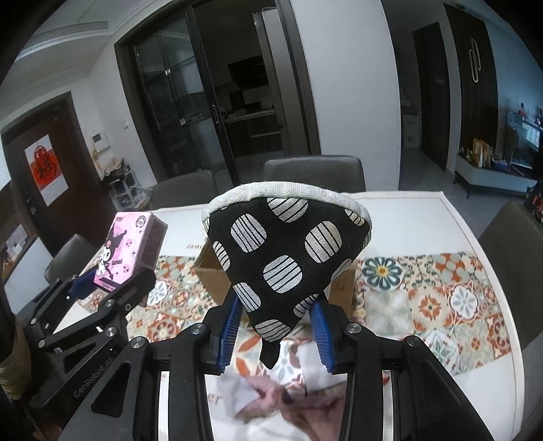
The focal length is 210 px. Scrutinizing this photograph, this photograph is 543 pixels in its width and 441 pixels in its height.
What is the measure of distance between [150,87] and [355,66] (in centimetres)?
166.4

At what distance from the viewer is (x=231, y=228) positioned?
0.321 ft

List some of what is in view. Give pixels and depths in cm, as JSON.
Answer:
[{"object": "table", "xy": [441, 288], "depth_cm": 31.7}, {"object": "spotted mitt", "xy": [285, 258], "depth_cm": 9.7}]

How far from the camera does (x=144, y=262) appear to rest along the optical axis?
0.134m

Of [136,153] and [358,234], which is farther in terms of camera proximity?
[136,153]

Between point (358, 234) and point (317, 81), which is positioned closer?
point (358, 234)

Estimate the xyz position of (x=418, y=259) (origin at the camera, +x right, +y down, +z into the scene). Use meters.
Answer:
(0.325, 0.059, 0.390)

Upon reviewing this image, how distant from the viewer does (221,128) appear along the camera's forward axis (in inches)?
57.73

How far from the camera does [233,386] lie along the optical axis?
0.236m

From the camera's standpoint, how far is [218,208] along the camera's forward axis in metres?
0.097

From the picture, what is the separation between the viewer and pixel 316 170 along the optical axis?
0.688 m

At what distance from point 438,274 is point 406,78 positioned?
3.663m

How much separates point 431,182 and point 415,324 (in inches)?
93.60

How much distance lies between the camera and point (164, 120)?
1.498 meters

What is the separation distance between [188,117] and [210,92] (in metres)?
0.326

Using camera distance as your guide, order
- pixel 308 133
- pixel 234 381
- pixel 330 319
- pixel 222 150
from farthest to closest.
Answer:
pixel 222 150, pixel 308 133, pixel 234 381, pixel 330 319

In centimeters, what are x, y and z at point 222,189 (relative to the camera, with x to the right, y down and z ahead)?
(-49.5, -42.3, 191.4)

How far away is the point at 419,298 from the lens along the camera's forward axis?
0.322 meters
